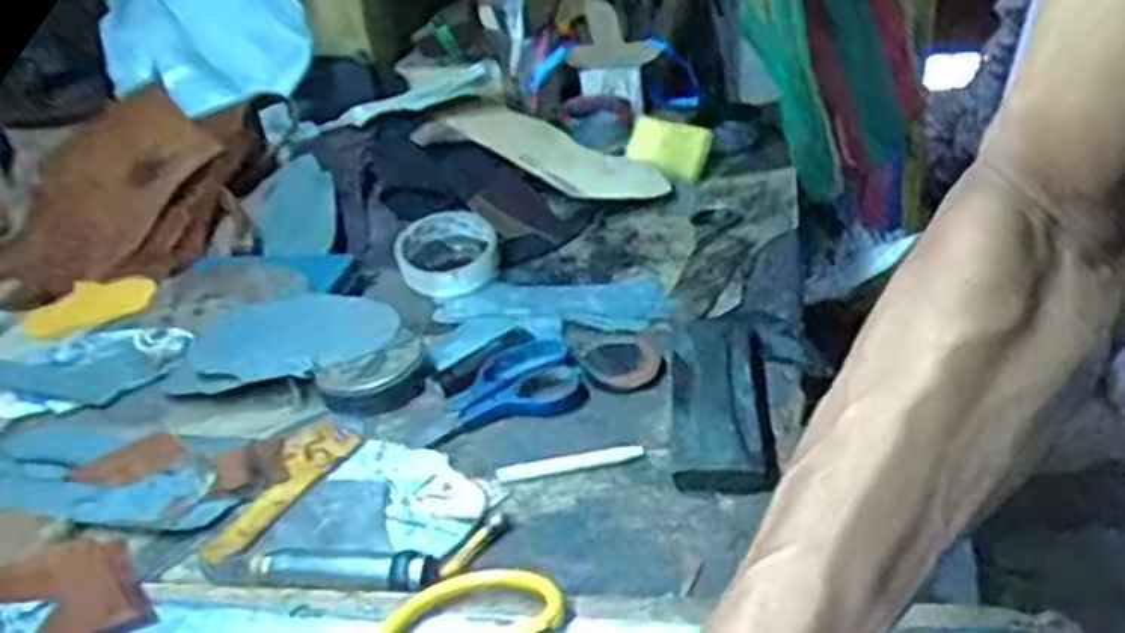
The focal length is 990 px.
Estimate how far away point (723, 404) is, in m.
0.601
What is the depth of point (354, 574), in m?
0.508
